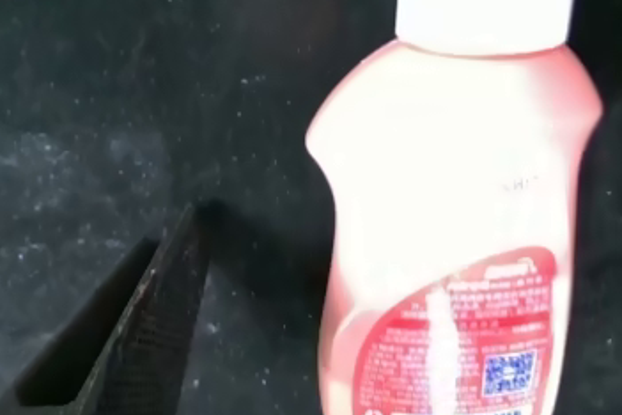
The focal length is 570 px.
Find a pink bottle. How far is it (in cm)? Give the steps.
Position in the image: (445, 261)
Endpoints: (334, 198), (576, 198)
Size in pixels = 576 − 334 = 242 px
Real size ≈ 4.4 cm
Depth = focal length × real size ÷ size in pixels = 570 × 4.4 ÷ 242 = 10.4 cm
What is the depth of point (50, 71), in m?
0.111
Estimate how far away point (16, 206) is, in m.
0.125
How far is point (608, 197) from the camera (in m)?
0.127
